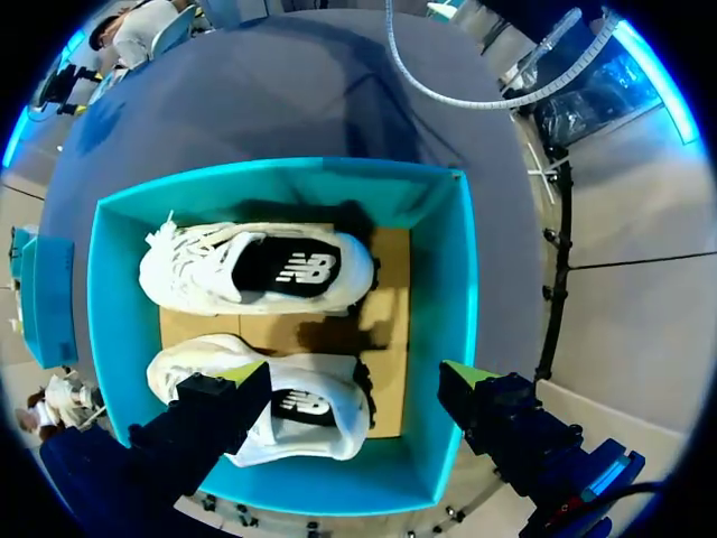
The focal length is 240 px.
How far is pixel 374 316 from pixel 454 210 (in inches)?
6.25

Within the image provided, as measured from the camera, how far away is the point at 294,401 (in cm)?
22.5

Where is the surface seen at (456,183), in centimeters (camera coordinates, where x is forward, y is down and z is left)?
(15.7, -6.8, -7.5)

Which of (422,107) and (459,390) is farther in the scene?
(422,107)

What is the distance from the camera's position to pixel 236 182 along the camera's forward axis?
6.26 inches

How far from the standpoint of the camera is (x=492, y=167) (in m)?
0.31

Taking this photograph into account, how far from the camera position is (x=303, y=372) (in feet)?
0.68

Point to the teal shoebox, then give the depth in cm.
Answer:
(463, 290), 15.5 cm

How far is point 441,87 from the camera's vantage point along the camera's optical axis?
313mm

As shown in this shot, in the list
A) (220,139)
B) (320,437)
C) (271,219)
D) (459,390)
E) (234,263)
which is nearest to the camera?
(459,390)

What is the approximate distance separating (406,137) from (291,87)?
21.2 centimetres

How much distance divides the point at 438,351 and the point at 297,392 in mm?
153

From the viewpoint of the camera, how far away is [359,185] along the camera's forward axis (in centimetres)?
17.7

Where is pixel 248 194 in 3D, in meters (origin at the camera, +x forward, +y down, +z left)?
(0.185, -0.071, 0.096)

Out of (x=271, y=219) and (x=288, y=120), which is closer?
(x=271, y=219)

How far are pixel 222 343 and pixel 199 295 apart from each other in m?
0.10

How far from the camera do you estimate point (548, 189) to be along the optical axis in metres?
1.16

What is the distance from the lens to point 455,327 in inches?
6.50
